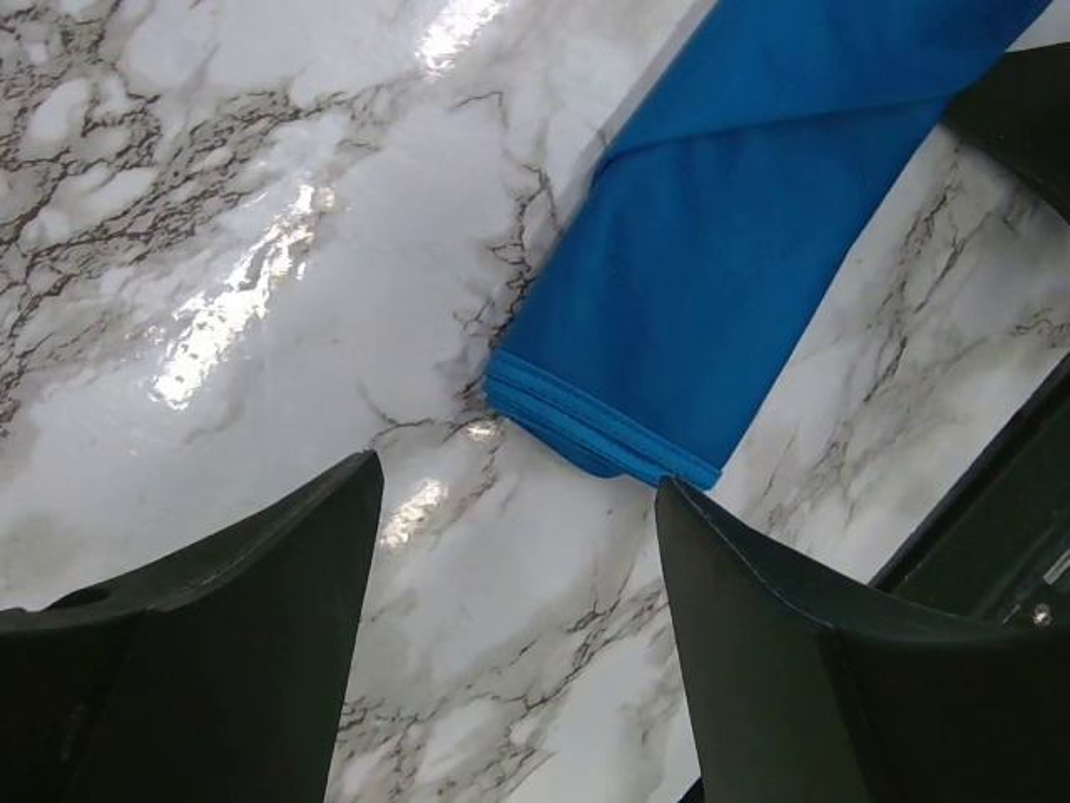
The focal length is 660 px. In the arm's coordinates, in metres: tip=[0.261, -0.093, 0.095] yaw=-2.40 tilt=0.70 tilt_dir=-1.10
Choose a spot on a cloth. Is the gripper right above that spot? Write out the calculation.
Cloth: at (674, 300)
Where the gripper would land: (470, 417)
Error right in the image: about 0.066 m
Error up in the image: about 0.039 m
Image right, in the arm's axes = (cos(yaw), sin(yaw)) = (cos(-2.40), sin(-2.40)) = (-0.737, -0.675)
Image up, in the arm's axes = (-sin(yaw), cos(yaw)) = (0.675, -0.737)
Move = error right * image right + error up * image up = 0.066 * (-0.737, -0.675) + 0.039 * (0.675, -0.737) = (-0.022, -0.073) m
Goal = tip + move = (0.261, -0.093) + (-0.022, -0.073) = (0.239, -0.166) m
Distance to move = sqrt((-0.022)^2 + (-0.073)^2) = 0.076 m
Lined up (within 0.02 m)? 0.076 >= 0.02, so no
